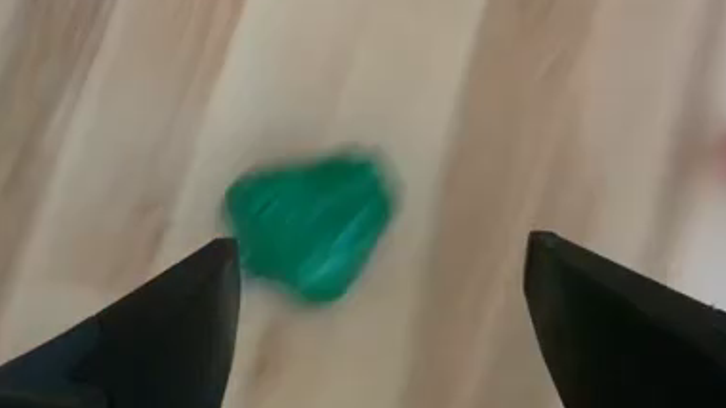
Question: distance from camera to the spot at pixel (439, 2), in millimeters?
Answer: Roughly 235 mm.

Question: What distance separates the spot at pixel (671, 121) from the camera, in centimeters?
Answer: It's roughly 25.5 cm from the lens.

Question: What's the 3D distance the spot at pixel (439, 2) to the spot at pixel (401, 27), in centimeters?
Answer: Approximately 1.8 cm.

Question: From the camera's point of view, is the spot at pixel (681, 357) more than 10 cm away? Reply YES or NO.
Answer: NO

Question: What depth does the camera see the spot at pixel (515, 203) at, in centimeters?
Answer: It's about 24.3 cm away.

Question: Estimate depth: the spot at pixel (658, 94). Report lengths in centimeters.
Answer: Looks like 25.3 cm.

